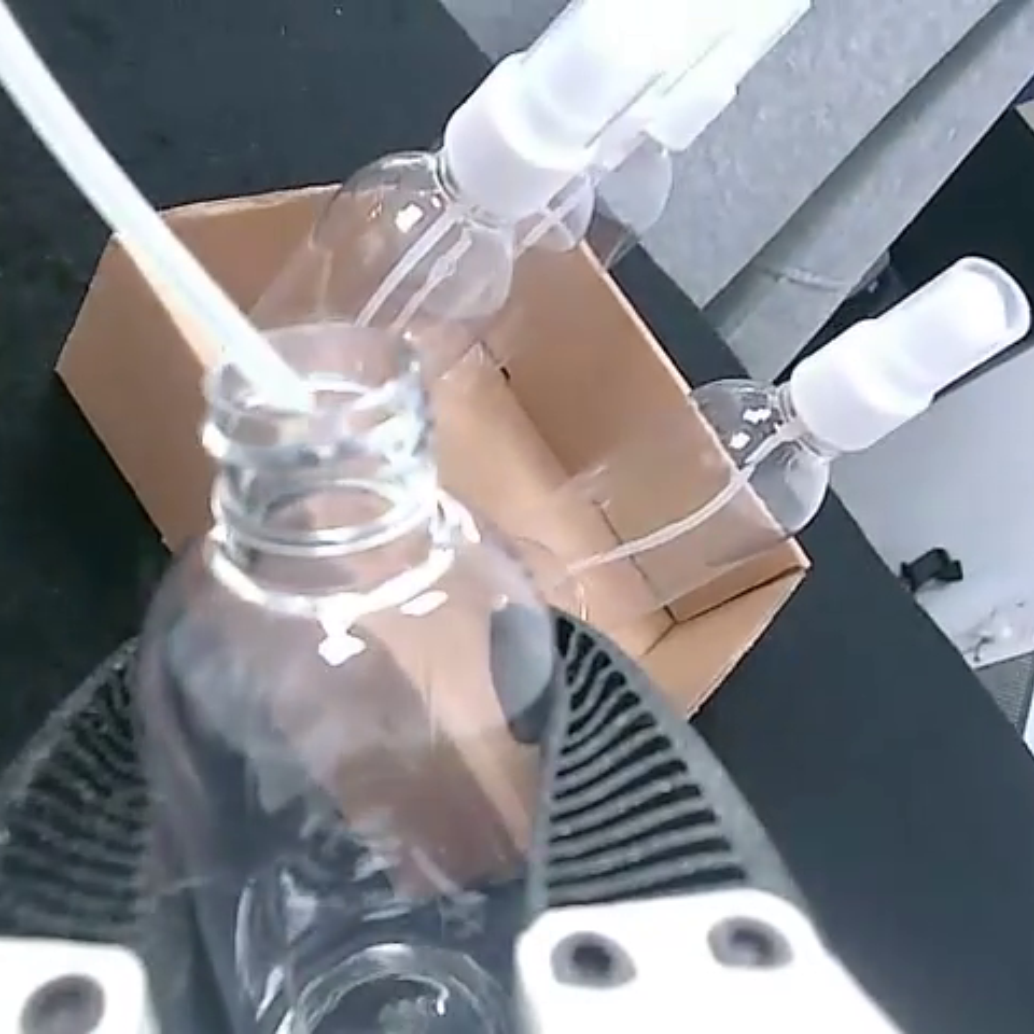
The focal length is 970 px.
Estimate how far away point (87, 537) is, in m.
0.227
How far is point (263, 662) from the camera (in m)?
0.101
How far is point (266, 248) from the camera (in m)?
0.257
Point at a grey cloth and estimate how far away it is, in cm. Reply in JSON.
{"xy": [845, 130], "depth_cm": 51.6}
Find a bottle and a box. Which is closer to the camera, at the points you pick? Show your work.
Bottle: pixel (739, 472), depth ≈ 22.8 cm
Box: pixel (591, 375), depth ≈ 31.0 cm
Comparison: 22.8 < 31.0
Closer to the camera: bottle
